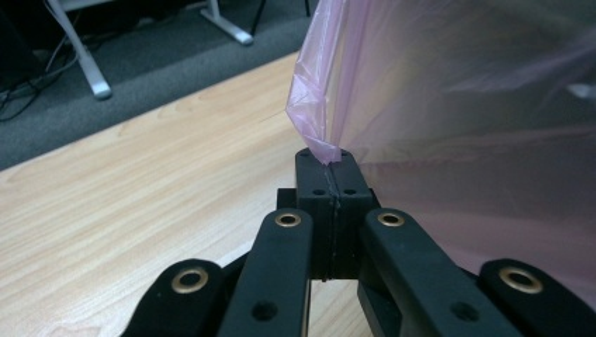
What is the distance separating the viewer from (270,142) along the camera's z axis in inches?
11.51

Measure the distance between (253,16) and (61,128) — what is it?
1219 mm

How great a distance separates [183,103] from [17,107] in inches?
58.71

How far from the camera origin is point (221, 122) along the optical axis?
1.015 feet

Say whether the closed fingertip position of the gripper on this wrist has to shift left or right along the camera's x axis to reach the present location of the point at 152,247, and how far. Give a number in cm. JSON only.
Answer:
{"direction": "left", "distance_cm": 11.6}

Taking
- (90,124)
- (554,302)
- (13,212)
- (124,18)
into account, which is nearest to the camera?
(554,302)

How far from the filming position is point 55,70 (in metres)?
1.47

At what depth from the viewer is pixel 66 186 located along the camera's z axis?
257 mm

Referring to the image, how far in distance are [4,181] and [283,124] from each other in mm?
247

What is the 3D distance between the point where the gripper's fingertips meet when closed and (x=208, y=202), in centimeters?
16.1

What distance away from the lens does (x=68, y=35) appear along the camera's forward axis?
1409 millimetres

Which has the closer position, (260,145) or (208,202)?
(208,202)

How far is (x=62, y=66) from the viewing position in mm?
1496

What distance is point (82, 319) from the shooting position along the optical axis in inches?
7.48

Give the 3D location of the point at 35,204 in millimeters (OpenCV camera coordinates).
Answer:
(-212, 29, 245)

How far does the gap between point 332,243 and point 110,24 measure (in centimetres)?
209.1

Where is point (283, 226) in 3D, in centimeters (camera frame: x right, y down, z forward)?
(-0.4, 1.4, 7.4)

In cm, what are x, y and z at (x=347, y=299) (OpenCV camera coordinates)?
(3.3, 8.6, 19.8)

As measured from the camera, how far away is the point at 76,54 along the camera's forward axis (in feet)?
4.96

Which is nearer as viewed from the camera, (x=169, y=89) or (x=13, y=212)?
(x=13, y=212)

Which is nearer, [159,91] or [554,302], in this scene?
[554,302]

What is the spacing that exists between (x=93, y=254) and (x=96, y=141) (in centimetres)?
12.5

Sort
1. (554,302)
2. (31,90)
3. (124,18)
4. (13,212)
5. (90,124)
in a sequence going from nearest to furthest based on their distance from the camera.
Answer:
1. (554,302)
2. (13,212)
3. (90,124)
4. (31,90)
5. (124,18)

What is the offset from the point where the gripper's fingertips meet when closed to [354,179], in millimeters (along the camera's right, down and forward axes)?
(8, 1, -15)

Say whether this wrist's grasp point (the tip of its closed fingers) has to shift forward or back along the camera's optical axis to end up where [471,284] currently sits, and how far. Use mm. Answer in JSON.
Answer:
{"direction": "back", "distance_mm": 57}

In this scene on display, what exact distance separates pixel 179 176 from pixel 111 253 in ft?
0.26

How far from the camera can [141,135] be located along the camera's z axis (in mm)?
297
